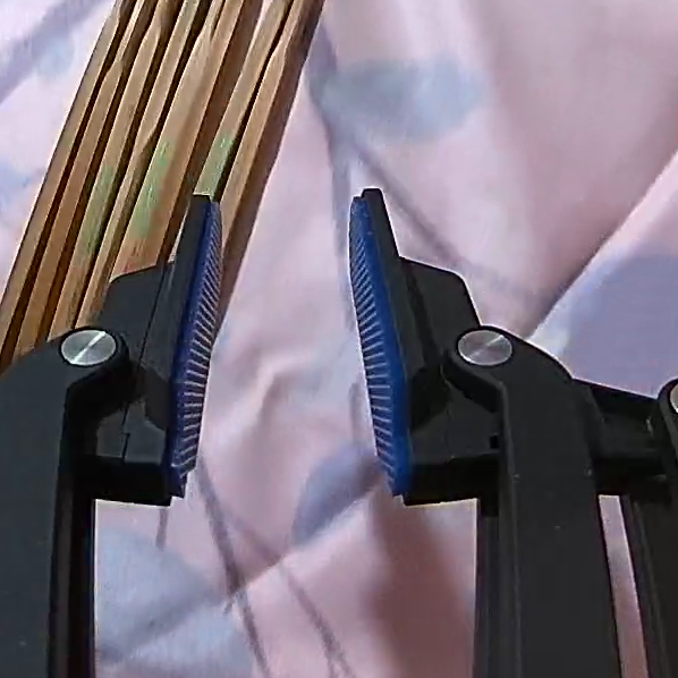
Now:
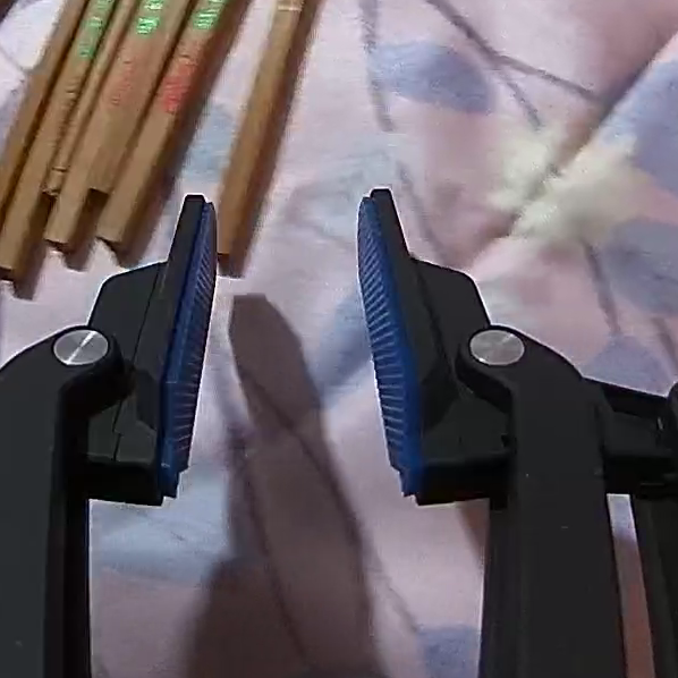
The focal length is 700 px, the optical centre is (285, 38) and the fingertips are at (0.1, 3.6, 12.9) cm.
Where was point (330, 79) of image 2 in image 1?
[306, 280]
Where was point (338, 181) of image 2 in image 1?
[313, 370]
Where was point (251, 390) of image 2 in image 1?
[243, 534]
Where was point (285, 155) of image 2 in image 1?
[266, 346]
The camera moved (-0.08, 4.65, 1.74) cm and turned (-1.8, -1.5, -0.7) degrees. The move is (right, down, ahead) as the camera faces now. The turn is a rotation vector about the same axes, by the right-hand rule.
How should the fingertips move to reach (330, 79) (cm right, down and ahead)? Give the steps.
In image 1: (306, 280)
Lens distortion: small
Corrected for the turn = (306, 280) rotated by (1.8, 1.5, 0.7) degrees = (321, 256)
Shift in y = 256 - 79 = 177 px
Pixels from centre = 256 - 38 = 218 px
Depth = (focal length · move down - pixels from centre · move ahead) / shift = (700 · 4.65 - 218 · 1.74) / 177 = (3255 - 379.32) / 177 = 2875.68 / 177 = 16.2 cm
Right of the camera = (x - centre x) · depth / focal length = (330 - 285) · 16.2 / 700 = 1.0 cm
Down from the camera = (y - centre y) · depth / focal length = (79 - 38) · 16.2 / 700 = 0.9 cm
From the fingertips = (right, down, depth) - fingertips = (1.0, 0.9, 16.2) - (0.1, 3.6, 12.9) = (0.9, -2.7, 3.3) cm
Between the fingers? no
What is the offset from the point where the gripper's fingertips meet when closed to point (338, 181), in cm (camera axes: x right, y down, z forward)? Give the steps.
In image 1: (313, 370)
Lens distortion: too large to triangulate
Estimated depth ≈ 14.0 cm
Right of the camera = (x - centre x) · depth / focal length = (338 - 285) · 14.0 / 700 = 1.1 cm
Down from the camera = (y - centre y) · depth / focal length = (181 - 38) · 14.0 / 700 = 2.9 cm
From the fingertips = (right, down, depth) - fingertips = (1.1, 2.9, 14.0) - (0.1, 3.6, 12.9) = (1.0, -0.7, 1.1) cm
Between the fingers? maybe
